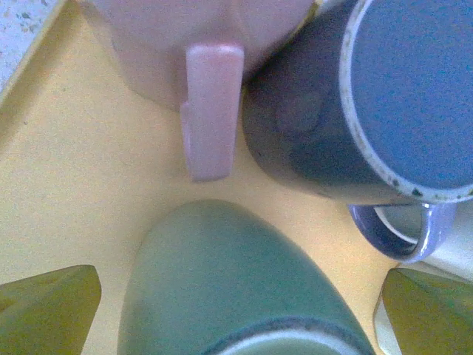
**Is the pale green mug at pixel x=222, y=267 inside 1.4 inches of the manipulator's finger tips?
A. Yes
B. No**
A. Yes

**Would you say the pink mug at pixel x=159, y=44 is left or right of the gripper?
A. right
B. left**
B. left

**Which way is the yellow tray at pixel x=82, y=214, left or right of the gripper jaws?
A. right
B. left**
B. left

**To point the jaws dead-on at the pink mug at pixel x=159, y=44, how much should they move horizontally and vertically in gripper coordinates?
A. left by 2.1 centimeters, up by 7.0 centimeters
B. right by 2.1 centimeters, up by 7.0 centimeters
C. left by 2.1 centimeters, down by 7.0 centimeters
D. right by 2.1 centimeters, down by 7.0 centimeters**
A. left by 2.1 centimeters, up by 7.0 centimeters

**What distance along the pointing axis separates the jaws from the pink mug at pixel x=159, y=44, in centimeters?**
1.2 centimeters.

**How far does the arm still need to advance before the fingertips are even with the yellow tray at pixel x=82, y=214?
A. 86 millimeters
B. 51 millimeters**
B. 51 millimeters

